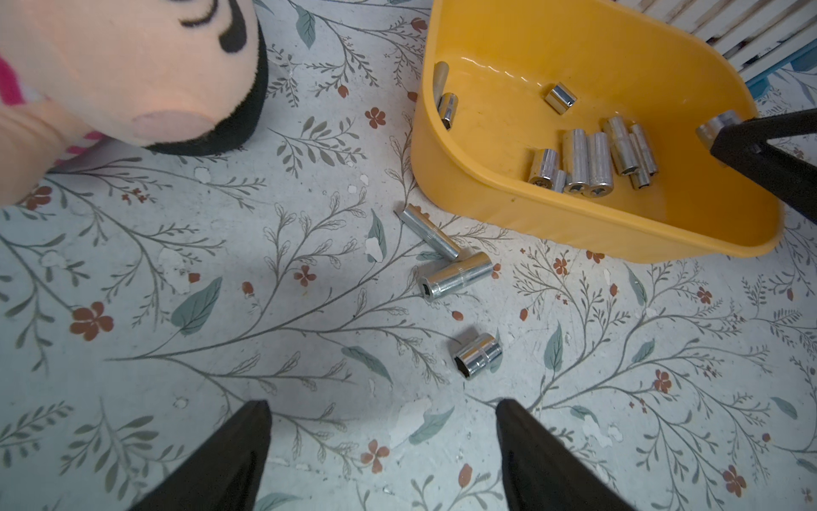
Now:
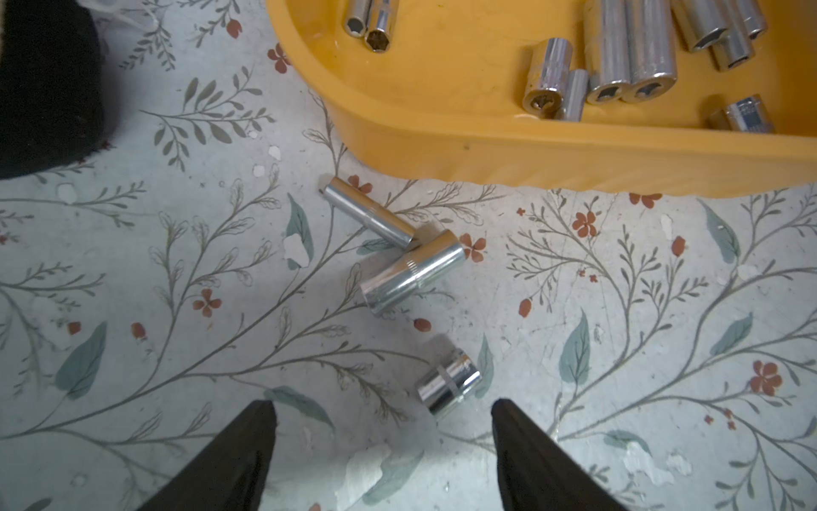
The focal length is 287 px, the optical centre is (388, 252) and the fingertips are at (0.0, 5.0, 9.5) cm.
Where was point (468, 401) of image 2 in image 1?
[485, 374]
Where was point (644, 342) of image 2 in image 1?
[594, 348]
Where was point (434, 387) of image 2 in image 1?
[472, 358]
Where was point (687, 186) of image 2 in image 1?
[619, 250]
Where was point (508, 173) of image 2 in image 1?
[522, 223]
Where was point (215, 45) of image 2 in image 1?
[328, 98]
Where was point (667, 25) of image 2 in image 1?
[608, 157]
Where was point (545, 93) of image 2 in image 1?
[542, 179]
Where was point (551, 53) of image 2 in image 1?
[547, 157]
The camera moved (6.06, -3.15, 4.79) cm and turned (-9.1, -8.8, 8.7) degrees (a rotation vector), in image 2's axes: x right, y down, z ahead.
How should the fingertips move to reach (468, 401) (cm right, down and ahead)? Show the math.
In image 1: (485, 374)
Lens distortion: small
With the camera's turn undone = (485, 374) rotated by (9.1, 8.8, -8.7) degrees = (545, 310)
Disparity in y = 310 − 401 = -91 px
Pixels from centre = 310 − 252 = 58 px
Depth = (focal length × move down − pixels from centre × move ahead) / disparity = (287 × (-3.15) − 58 × 4.79) / (-91) = (-904.05 − 277.82) / (-91) = -1181.87 / (-91) = 13.0 cm
Right of the camera ≈ 3.6 cm
Down from the camera ≈ 6.3 cm
Offset = (right, down, depth) − fingertips = (3.6, 6.3, 13.0) − (0.0, 5.0, 9.5) = (3.6, 1.3, 3.5) cm
Between the fingers? no
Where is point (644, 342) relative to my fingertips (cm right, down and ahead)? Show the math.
In image 1: (594, 348)
Lens distortion: small
With the camera's turn undone = (594, 348) rotated by (9.1, 8.8, -8.7) degrees = (671, 271)
Disparity in y = 271 − 342 = -71 px
Pixels from centre = 271 − 252 = 19 px
Depth = (focal length × move down − pixels from centre × move ahead) / disparity = (287 × (-3.15) − 19 × 4.79) / (-71) = (-904.05 − 91.01) / (-71) = -995.06 / (-71) = 14.0 cm
Right of the camera ≈ 12.6 cm
Down from the camera ≈ 4.1 cm
Offset = (right, down, depth) − fingertips = (12.6, 4.1, 14.0) − (0.0, 5.0, 9.5) = (12.6, -0.9, 4.5) cm
Between the fingers? no
